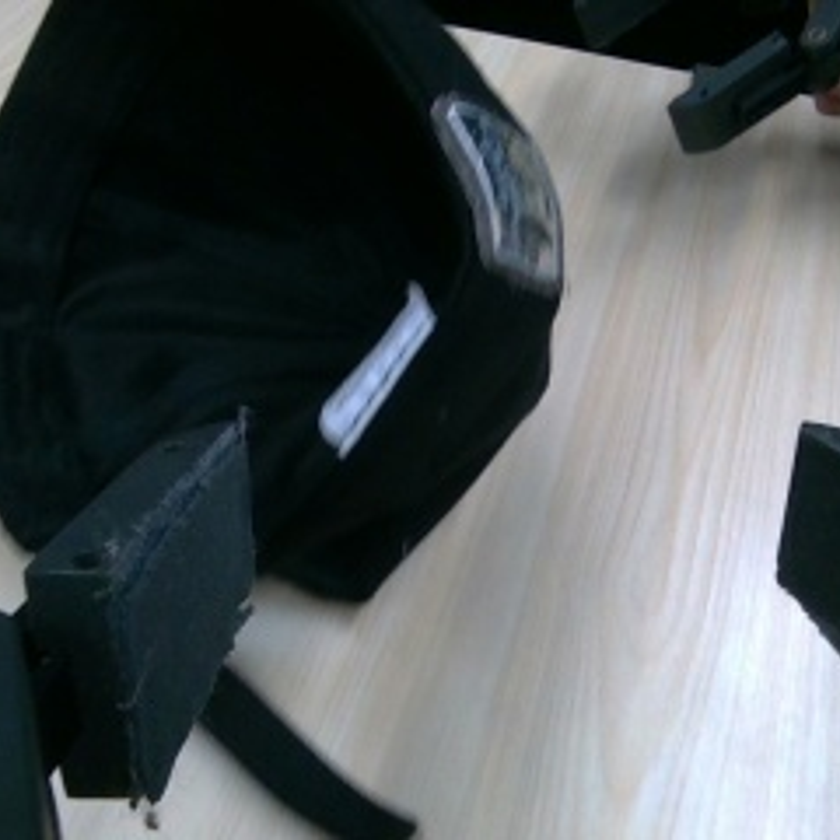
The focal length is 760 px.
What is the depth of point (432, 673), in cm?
20.7
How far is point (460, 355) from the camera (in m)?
0.138
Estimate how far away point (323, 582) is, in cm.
21.4
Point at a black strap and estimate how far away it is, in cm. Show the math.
Location: (243, 722)
Edge pixels: (280, 795), (316, 753)
Apparent size = sqrt((316 - 280)^2 + (795 - 753)^2) = 55 px
Real size: about 1.3 cm
Distance = focal length * real size / apparent size = 760 * 1.3 / 55 = 18.0 cm
